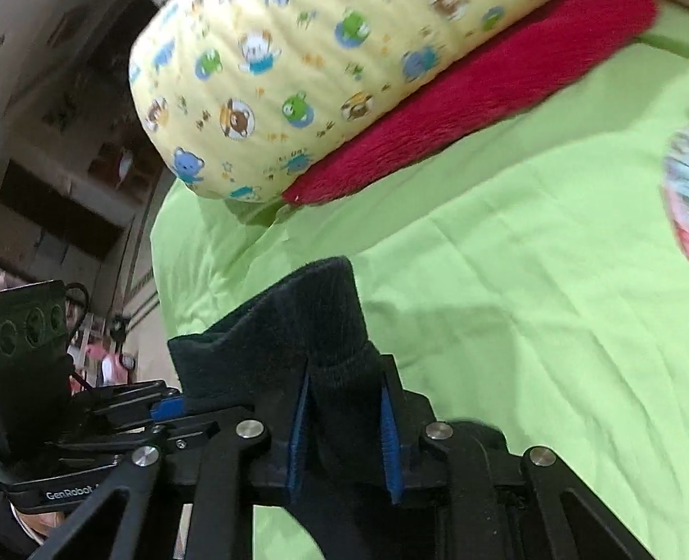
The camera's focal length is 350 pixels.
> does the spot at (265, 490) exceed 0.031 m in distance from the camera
yes
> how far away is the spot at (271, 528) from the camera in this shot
0.250 m
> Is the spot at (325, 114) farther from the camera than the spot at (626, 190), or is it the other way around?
the spot at (325, 114)
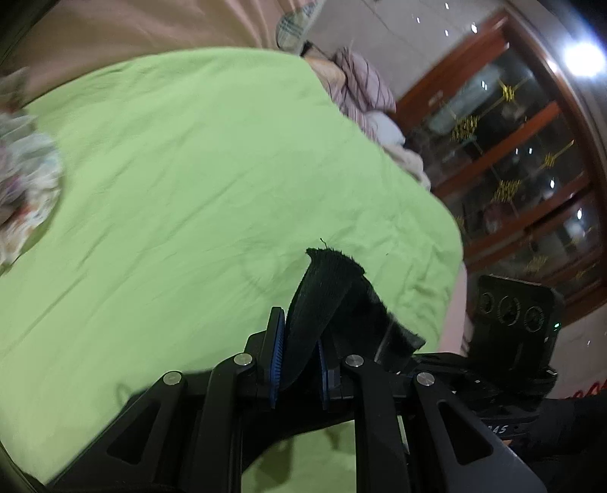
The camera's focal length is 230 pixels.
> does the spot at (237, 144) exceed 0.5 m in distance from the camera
no
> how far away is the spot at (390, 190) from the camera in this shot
0.438 m
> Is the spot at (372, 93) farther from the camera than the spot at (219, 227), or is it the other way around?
the spot at (372, 93)
